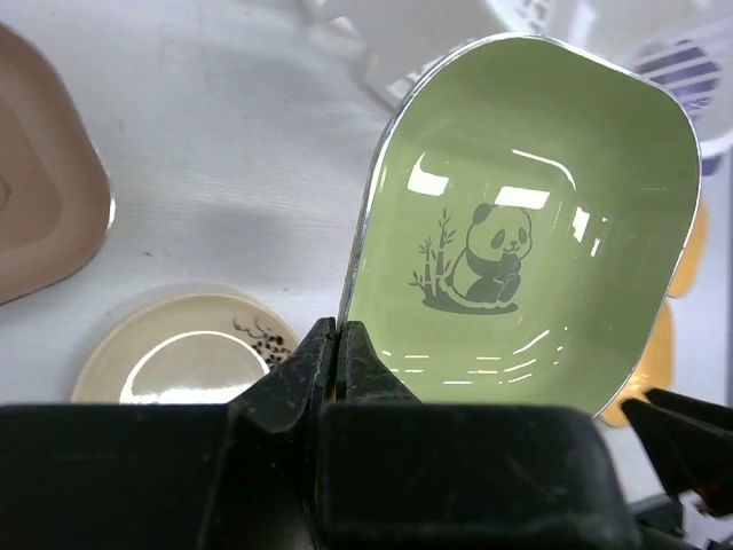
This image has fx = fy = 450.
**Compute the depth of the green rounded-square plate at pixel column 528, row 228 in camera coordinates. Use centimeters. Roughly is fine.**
20 centimetres

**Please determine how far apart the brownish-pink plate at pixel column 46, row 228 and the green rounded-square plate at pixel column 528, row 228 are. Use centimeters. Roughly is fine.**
26 centimetres

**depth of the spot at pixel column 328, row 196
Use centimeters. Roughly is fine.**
34 centimetres

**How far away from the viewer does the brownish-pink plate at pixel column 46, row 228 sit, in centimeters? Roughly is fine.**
26 centimetres

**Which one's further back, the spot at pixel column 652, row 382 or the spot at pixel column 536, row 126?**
the spot at pixel column 652, row 382

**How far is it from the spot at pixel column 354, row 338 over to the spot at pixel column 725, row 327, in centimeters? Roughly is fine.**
74 centimetres

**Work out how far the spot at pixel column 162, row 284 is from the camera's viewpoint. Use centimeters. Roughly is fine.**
29 centimetres

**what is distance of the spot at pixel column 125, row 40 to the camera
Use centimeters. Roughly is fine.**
28 centimetres

